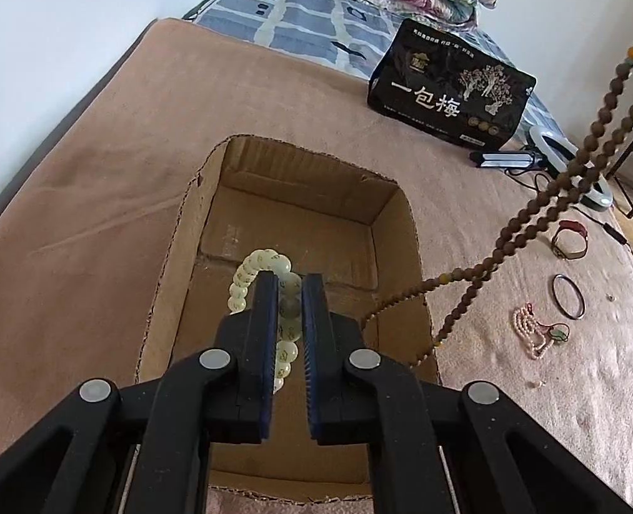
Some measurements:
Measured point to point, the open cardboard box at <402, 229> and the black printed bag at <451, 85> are 30 centimetres apart.
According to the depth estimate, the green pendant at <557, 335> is 38 centimetres from the camera.
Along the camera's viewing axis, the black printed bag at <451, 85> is 49 centimetres out.
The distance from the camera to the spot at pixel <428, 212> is 44 centimetres.
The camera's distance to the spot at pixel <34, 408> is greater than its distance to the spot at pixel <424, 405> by 11 centimetres.
